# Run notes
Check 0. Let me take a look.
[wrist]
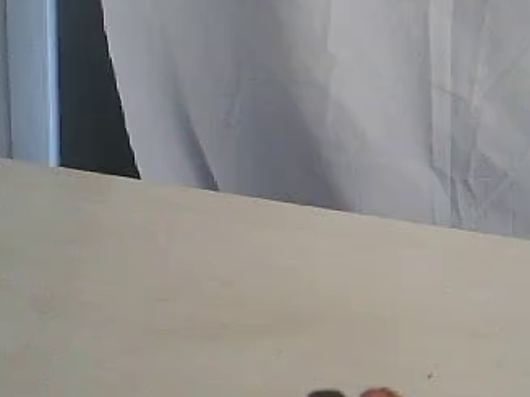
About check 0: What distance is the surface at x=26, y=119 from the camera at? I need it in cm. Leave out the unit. 112.3
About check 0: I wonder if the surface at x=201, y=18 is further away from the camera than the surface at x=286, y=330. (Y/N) Y.
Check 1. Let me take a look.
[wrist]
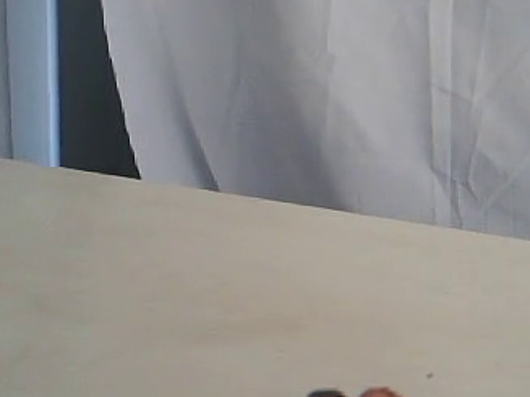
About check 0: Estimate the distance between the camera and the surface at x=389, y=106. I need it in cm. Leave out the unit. 77.7
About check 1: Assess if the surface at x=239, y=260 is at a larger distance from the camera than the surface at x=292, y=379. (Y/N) Y.
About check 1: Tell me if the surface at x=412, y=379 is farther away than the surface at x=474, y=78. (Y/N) N.
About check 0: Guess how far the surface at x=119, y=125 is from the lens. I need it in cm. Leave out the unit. 84.9
